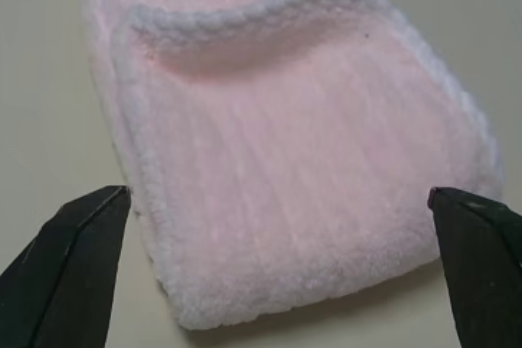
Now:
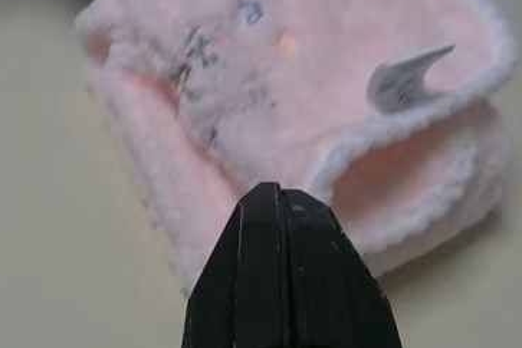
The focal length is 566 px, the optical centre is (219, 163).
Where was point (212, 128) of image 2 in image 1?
moved
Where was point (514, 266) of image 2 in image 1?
hidden
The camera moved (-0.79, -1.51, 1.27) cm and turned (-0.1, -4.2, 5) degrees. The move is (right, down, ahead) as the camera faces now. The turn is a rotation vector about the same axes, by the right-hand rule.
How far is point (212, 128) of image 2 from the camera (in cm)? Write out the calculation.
Same point in image 1: it moved, so can't triangulate
Depth ≈ 19.3 cm
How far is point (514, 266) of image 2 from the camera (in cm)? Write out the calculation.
Same point in image 1: hidden, so can't triangulate
Depth ≈ 21.3 cm
